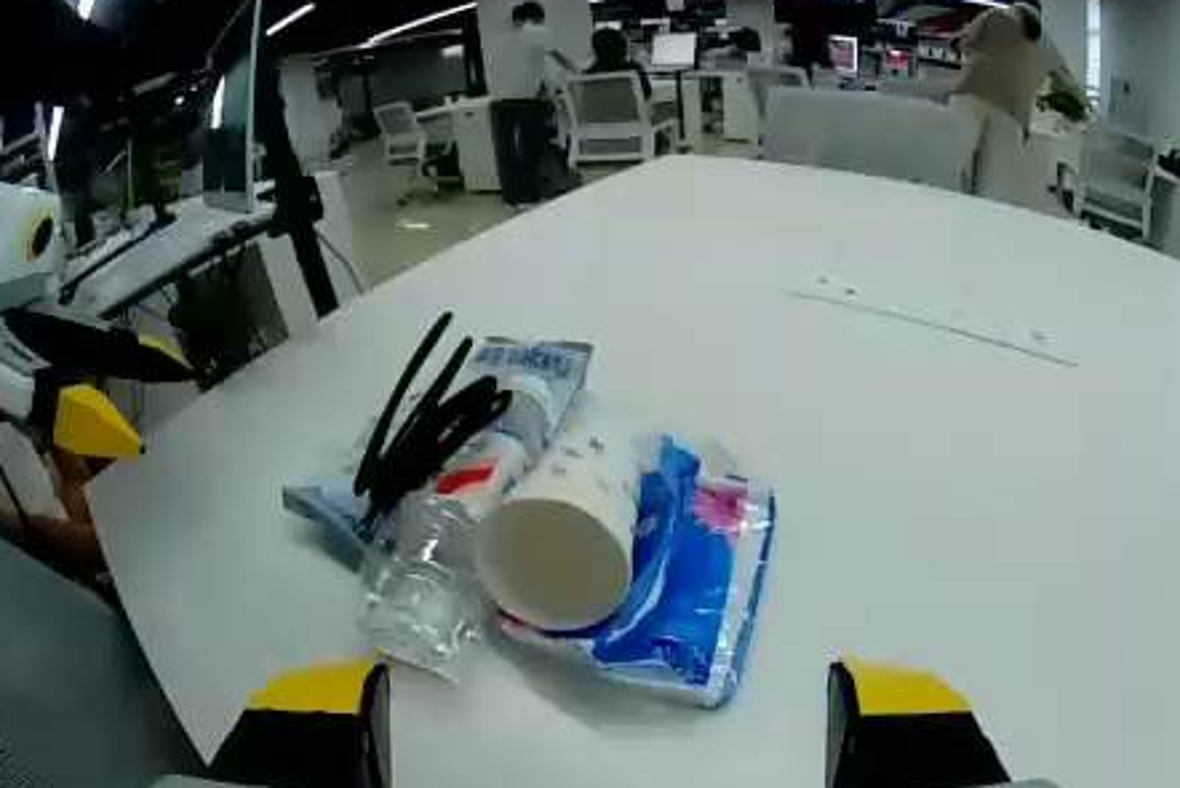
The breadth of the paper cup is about 5.6 centimeters.
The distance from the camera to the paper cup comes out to 21.9 centimeters.
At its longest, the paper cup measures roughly 8.9 centimeters.
